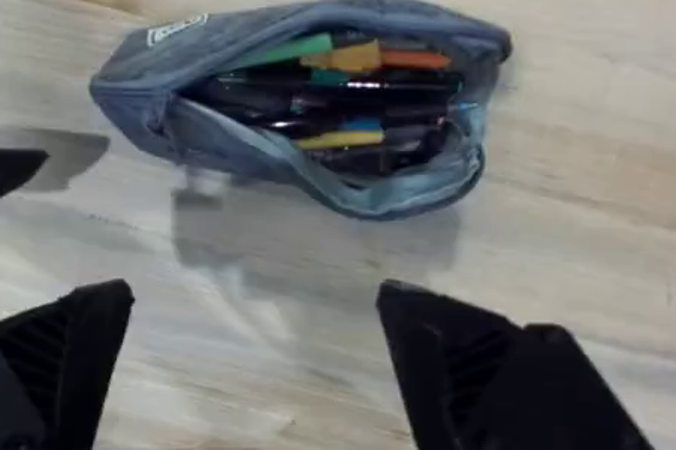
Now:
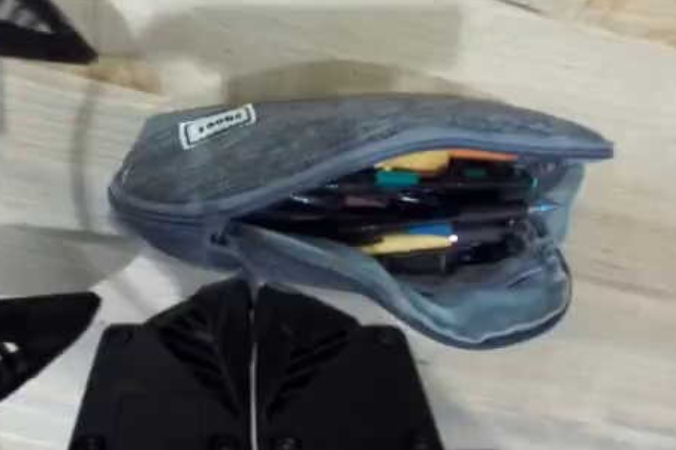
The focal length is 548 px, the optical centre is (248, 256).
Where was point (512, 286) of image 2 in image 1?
[429, 173]
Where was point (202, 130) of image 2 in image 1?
[165, 32]
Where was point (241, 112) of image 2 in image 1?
[197, 17]
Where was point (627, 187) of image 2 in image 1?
[559, 100]
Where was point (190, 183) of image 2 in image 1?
[145, 65]
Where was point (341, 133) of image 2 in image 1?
[264, 18]
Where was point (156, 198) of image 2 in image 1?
[118, 78]
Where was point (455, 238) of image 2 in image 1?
[386, 134]
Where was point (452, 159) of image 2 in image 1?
[384, 62]
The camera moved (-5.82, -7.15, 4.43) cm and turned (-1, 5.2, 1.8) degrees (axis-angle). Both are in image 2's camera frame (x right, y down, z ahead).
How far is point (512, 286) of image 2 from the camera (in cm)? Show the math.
In image 1: (429, 173)
Lens distortion: small
With the camera's turn undone = (429, 173) rotated by (1, -5.2, -1.8) degrees = (373, 161)
Disparity in x = 373 − 512 = -139 px
Pixels from centre = 373 − 248 = 125 px
Depth = (focal length × move right − pixels from centre × move ahead) / disparity = (548 × (-5.82) − 125 × 4.43) / (-139) = (-3189.36 − 553.75) / (-139) = -3743.11 / (-139) = 26.9 cm
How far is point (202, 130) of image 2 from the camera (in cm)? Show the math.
In image 1: (165, 32)
Lens distortion: small
With the camera's turn undone = (165, 32) rotated by (1, -5.2, -1.8) degrees = (105, 20)
Disparity in y = 20 − 130 = -110 px
Pixels from centre = 20 − 256 = -236 px
Depth = (focal length × move down − pixels from centre × move ahead) / disparity = (548 × (-7.15) − (-236) × 4.43) / (-110) = (-3918.2 − (-1045.48)) / (-110) = -2872.72 / (-110) = 26.1 cm
